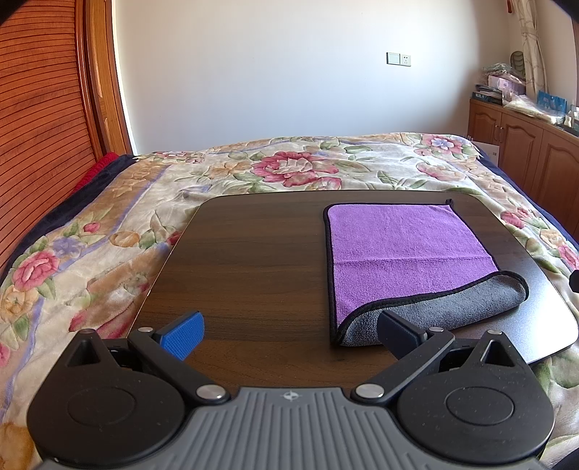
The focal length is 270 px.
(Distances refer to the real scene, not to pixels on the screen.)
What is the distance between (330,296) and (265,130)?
159.0cm

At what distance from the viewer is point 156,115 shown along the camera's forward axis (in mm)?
1560

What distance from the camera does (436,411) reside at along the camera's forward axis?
48 mm

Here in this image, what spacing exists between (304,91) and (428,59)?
2.943 ft

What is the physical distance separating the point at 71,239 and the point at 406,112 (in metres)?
1.896

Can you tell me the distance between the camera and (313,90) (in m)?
1.492

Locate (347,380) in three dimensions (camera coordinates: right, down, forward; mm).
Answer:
(56, 130, 243)

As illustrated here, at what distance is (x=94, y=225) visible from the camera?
1.714 ft

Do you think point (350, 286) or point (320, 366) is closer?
point (320, 366)

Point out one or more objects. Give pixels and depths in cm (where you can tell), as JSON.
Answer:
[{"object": "purple towel", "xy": [405, 250], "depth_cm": 40.0}, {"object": "floral blanket", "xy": [109, 235], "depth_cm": 50.8}, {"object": "dark wooden board", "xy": [246, 268], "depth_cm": 39.7}, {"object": "wooden wardrobe", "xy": [40, 119]}]

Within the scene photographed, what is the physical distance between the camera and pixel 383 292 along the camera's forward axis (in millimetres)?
332

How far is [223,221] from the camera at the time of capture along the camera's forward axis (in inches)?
20.31

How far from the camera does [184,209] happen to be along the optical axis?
23.34 inches

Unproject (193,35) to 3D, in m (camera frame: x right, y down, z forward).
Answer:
(-0.641, -1.397, 1.241)

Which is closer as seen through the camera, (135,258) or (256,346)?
(256,346)

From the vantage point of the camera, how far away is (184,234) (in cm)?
48.8

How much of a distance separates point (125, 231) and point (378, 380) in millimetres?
609

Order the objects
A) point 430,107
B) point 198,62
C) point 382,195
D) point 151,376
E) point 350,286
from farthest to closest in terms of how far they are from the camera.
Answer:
point 430,107 → point 198,62 → point 382,195 → point 350,286 → point 151,376
